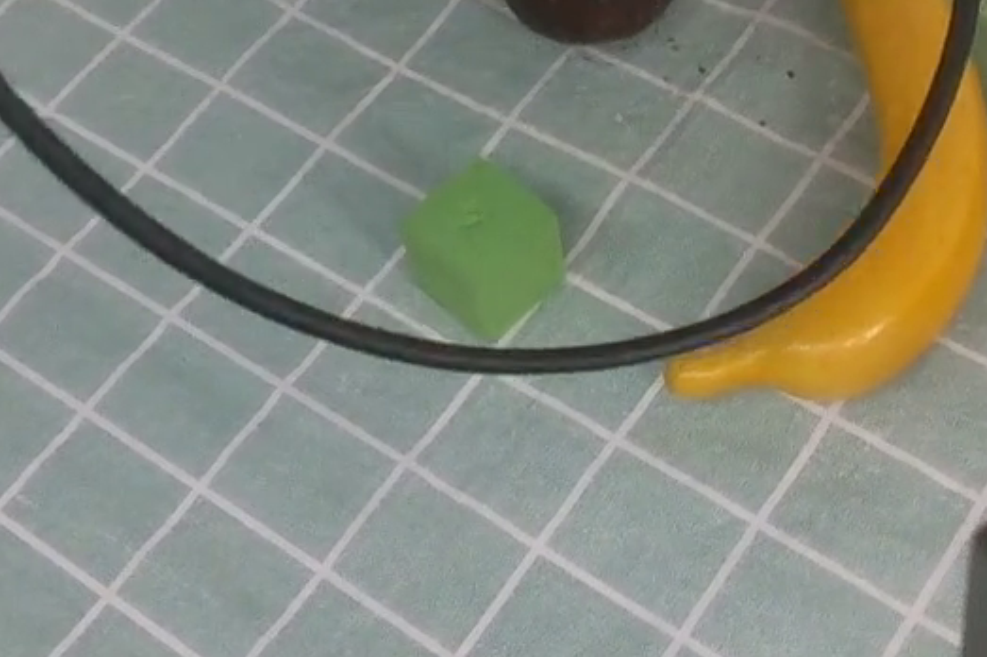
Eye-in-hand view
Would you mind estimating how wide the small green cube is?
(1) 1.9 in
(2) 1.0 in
(1) 1.9 in

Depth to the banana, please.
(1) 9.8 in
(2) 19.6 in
(2) 19.6 in

